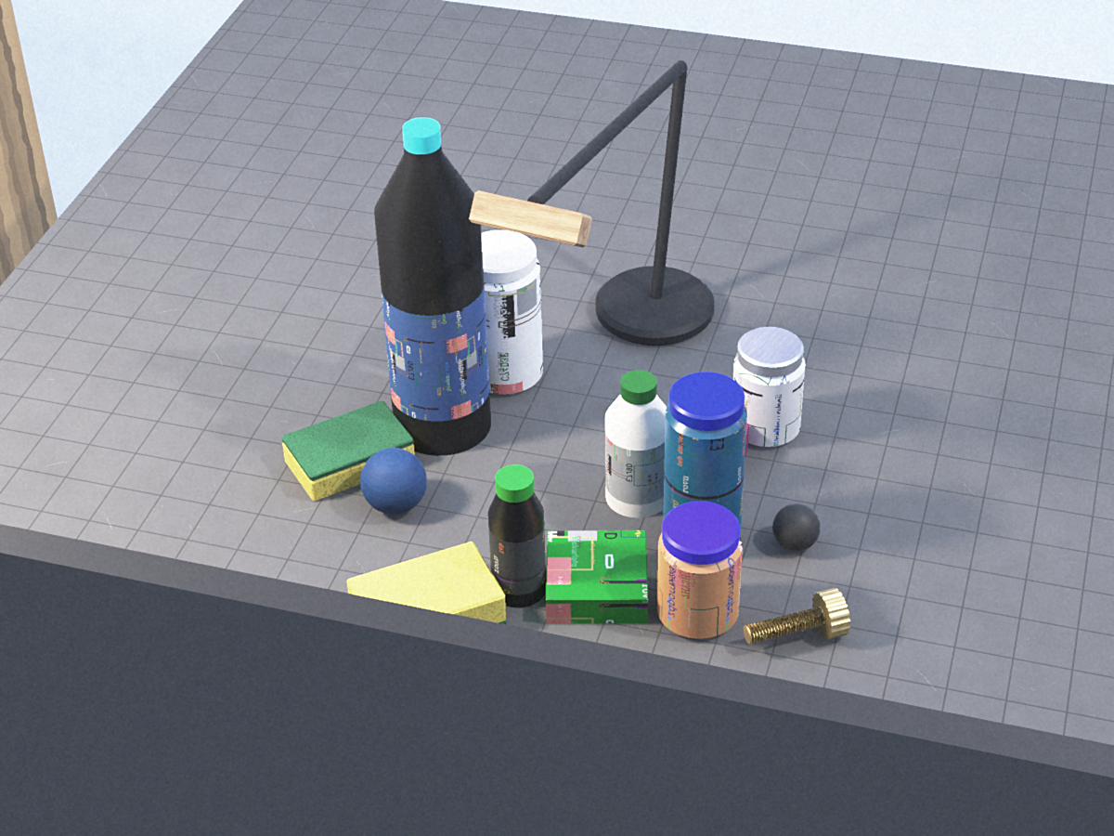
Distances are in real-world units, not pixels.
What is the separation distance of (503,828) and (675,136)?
36.24 inches

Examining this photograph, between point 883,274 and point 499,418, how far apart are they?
0.430 meters

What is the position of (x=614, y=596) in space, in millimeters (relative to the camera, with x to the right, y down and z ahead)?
(46, 143, 1611)

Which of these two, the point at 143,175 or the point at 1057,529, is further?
the point at 143,175

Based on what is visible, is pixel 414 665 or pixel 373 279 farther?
pixel 373 279

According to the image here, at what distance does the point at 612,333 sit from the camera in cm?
192.2

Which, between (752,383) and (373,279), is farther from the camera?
(373,279)

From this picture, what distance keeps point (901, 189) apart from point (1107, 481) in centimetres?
47.6

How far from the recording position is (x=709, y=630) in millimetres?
1599

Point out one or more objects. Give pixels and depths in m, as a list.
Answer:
- jar [705, 442]: 1.598 m
- bottle [517, 538]: 1.593 m

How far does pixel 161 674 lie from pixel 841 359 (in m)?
0.948

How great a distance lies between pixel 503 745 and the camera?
41.11 inches

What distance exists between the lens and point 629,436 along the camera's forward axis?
166.7cm

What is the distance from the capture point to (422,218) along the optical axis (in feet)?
5.375

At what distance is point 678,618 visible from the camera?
159.7cm

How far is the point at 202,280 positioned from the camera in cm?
200.3

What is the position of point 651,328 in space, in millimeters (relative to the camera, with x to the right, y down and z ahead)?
(89, -84, 1898)

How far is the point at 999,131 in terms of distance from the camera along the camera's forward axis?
2.186m
